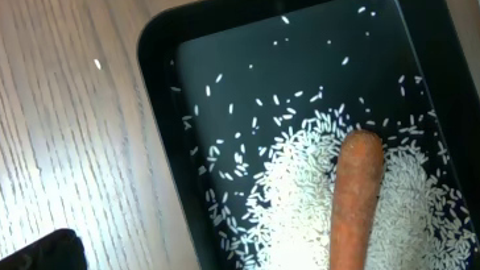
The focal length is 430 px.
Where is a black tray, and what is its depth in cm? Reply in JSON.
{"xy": [223, 33], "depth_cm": 28.1}
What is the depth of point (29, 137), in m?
0.262
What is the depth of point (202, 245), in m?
0.262
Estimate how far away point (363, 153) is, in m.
0.259
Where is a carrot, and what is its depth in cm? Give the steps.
Pixel: (361, 152)
Opposite edges: (331, 231), (370, 235)
Size in the image = √((370 - 331)² + (235 - 231)²) = 39 px
Actual size ≈ 2.4 cm
Depth = focal length × actual size / size in the image = 430 × 2.4 / 39 = 26.5 cm
